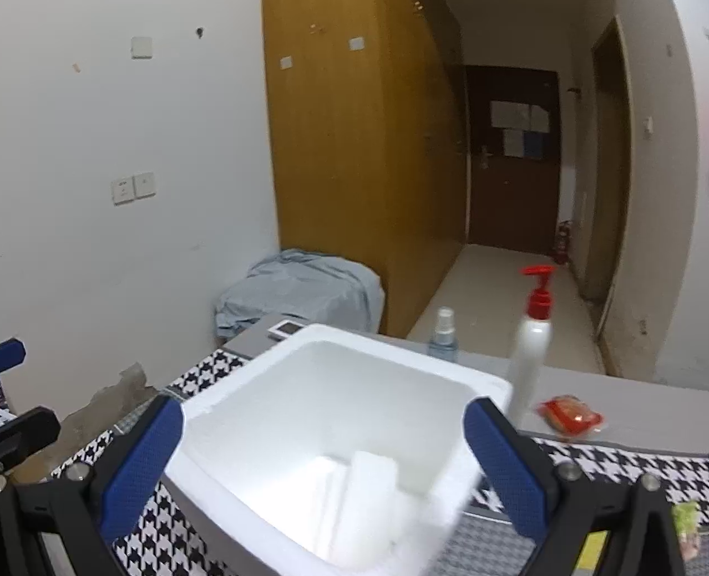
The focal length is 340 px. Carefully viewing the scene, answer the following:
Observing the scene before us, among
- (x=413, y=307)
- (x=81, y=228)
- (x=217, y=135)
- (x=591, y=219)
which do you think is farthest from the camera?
(x=591, y=219)

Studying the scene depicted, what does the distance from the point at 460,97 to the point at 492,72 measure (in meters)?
0.645

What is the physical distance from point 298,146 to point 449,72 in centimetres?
181.7

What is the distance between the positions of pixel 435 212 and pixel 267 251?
1.204 meters

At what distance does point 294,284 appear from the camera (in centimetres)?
141.0

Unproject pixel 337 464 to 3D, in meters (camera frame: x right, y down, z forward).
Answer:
(-0.015, 0.175, 0.306)

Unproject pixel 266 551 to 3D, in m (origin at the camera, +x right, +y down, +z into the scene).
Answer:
(-0.033, 0.108, 0.104)

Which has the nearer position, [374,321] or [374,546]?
[374,546]

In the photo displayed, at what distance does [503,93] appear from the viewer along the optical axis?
2960 millimetres

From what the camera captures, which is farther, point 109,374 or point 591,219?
point 591,219

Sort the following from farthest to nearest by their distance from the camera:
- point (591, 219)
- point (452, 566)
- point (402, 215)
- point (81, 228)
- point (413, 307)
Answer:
point (591, 219)
point (413, 307)
point (402, 215)
point (81, 228)
point (452, 566)

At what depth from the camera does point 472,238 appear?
12.267ft

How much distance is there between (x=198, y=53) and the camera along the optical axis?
40.09 inches

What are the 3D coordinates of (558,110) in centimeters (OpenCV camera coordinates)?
(219.0, -186.9, 273.8)

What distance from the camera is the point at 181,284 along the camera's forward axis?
3.934ft

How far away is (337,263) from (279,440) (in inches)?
51.15

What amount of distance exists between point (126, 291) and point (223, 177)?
62.5 cm

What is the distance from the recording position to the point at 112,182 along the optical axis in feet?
2.816

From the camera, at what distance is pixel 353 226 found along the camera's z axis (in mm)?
1510

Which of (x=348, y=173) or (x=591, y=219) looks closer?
(x=348, y=173)

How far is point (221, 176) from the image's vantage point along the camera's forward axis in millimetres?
1292

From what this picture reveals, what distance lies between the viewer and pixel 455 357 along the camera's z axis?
15.62 inches

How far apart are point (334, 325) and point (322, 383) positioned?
100.1cm
